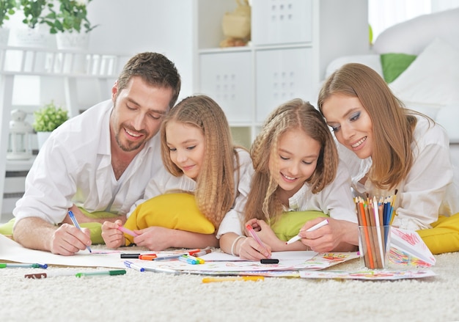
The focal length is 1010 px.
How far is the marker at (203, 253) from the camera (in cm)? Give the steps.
Edge pixels: (193, 256), (211, 249)
Physical size across the view ≈ 5.3 cm
Size in the image = sqrt((211 - 193)^2 + (256 - 249)^2) = 19 px
Distance = focal length * physical size / size in the image = 1010 * 5.3 / 19 = 281.7 cm
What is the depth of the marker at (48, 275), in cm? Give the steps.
Edge pixels: (24, 275), (79, 274)
Physical size across the view ≈ 13.9 cm
Size in the image = sqrt((79 - 24)^2 + (275 - 274)^2) = 55 px
Distance = focal length * physical size / size in the image = 1010 * 13.9 / 55 = 255.3 cm
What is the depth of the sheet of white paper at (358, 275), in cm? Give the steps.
Edge pixels: (299, 276), (435, 274)
Physical size across the view ≈ 33.0 cm
Size in the image = sqrt((435 - 299)^2 + (276 - 274)^2) = 136 px
Distance = focal length * physical size / size in the image = 1010 * 33.0 / 136 = 245.1 cm
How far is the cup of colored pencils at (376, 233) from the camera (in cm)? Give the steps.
Edge pixels: (373, 196), (373, 269)
Physical size across the view ≈ 18.4 cm
Size in the image = 269 - 196 = 73 px
Distance = focal length * physical size / size in the image = 1010 * 18.4 / 73 = 254.6 cm
